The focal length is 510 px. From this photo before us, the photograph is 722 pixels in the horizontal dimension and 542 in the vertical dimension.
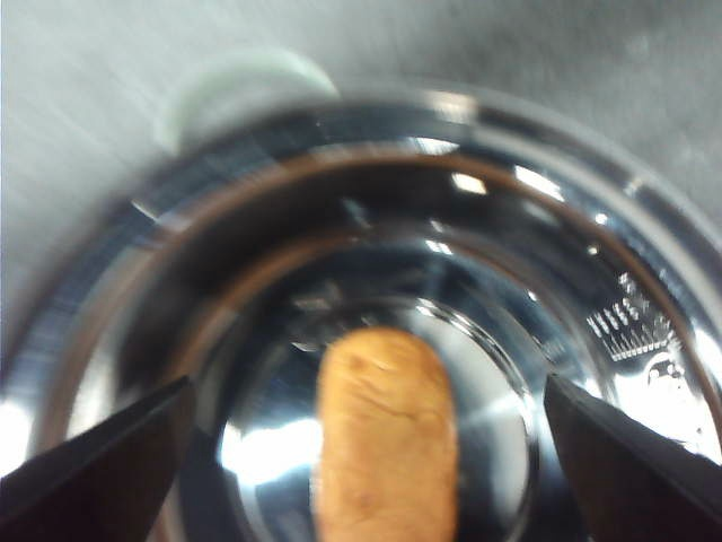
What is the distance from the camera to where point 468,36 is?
1.064 feet

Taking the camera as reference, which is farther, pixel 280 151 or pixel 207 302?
pixel 207 302

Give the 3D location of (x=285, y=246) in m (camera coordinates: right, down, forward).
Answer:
(-0.035, -0.009, 0.212)

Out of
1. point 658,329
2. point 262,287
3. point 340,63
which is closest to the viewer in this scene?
point 658,329

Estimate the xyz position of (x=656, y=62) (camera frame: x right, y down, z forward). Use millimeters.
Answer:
(172, -125, 310)

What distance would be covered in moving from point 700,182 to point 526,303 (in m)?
0.16

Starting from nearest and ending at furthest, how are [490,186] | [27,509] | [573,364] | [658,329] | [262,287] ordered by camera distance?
[27,509]
[658,329]
[490,186]
[573,364]
[262,287]

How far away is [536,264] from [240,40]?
24.8 centimetres

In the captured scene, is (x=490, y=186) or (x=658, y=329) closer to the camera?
(x=658, y=329)

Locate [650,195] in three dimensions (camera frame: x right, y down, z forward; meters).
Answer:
(0.082, -0.021, 0.150)

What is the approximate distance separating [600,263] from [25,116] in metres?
0.35

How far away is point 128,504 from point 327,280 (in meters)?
0.15

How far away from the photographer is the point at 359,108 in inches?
6.67

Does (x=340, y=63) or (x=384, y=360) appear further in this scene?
(x=340, y=63)

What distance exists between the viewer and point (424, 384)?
0.17 m

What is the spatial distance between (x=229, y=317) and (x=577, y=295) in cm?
14.1

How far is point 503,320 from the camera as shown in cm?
21.8

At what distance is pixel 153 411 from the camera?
0.10m

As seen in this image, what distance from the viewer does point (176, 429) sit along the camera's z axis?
10.5 cm

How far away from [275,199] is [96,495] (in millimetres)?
124

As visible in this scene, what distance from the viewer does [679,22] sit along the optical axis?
317 millimetres

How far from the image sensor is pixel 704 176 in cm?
28.6

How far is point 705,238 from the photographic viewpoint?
148 millimetres
